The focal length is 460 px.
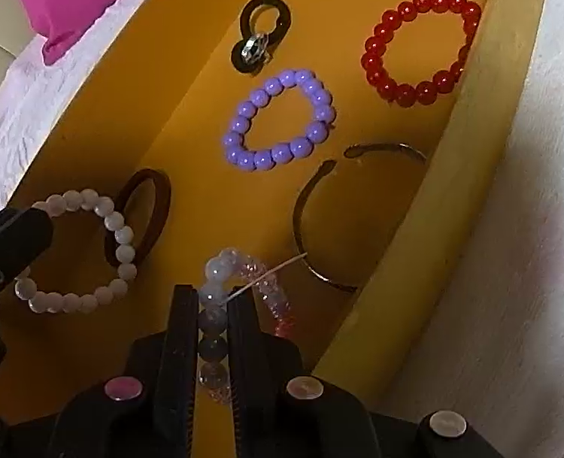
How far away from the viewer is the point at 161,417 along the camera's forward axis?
7.5cm

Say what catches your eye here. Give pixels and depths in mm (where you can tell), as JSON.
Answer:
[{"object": "orange tray", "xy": [477, 129], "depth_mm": 128}, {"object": "brown band", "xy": [143, 212]}, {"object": "white bead bracelet", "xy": [79, 250]}]

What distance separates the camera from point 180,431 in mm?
74

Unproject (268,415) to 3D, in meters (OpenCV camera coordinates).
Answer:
(-0.002, 0.033, 0.077)

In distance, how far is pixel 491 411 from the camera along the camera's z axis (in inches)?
5.05

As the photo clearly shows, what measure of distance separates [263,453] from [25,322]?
215mm

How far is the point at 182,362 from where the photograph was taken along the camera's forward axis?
8.9cm

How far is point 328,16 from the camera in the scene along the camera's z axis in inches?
9.15

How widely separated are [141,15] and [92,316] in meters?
0.17

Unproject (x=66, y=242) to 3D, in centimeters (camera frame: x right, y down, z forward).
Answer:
(-12.2, 1.0, 24.5)

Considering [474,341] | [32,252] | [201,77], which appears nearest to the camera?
[474,341]

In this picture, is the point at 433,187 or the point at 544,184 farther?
the point at 544,184

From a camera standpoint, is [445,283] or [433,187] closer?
[433,187]

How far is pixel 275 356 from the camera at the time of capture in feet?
0.32

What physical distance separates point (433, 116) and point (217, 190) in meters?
0.10

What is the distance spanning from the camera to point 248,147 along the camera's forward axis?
21.8 cm

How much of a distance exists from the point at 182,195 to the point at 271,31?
107mm

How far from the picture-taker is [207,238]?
21.0 centimetres
